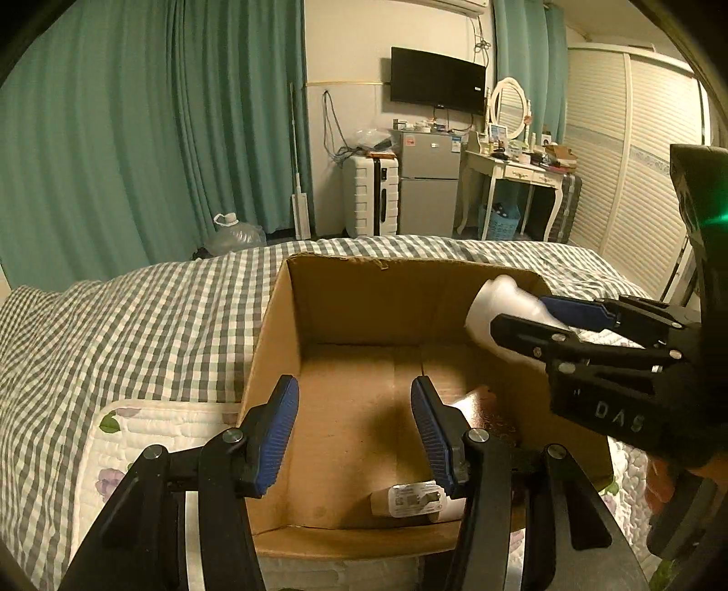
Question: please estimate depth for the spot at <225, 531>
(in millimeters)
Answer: 40 mm.

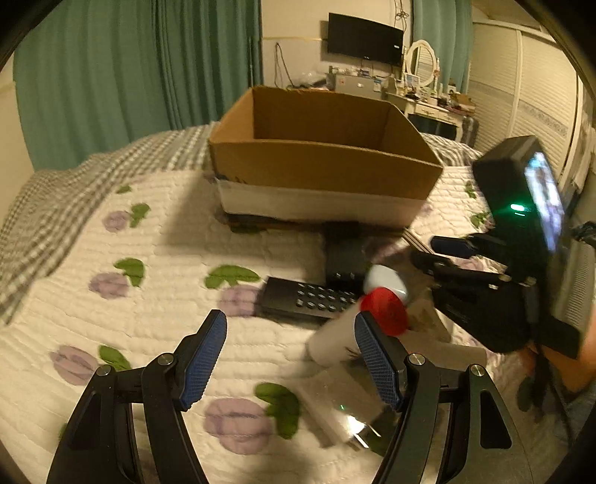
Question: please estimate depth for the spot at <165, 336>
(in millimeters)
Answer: 158 mm.

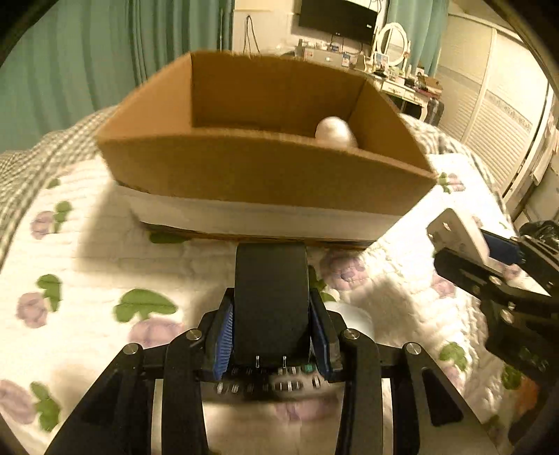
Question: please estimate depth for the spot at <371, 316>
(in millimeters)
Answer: 156 mm.

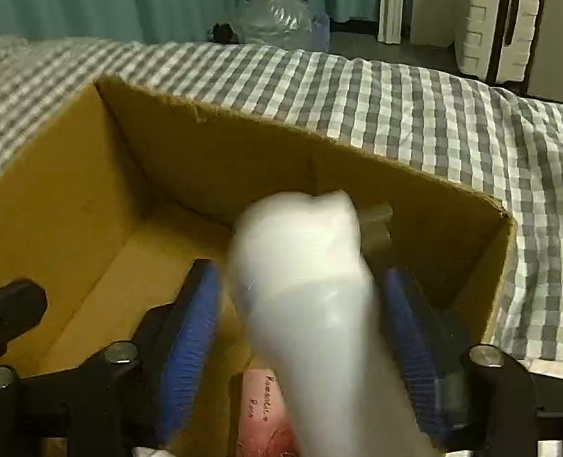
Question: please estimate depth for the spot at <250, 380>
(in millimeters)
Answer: 218 mm.

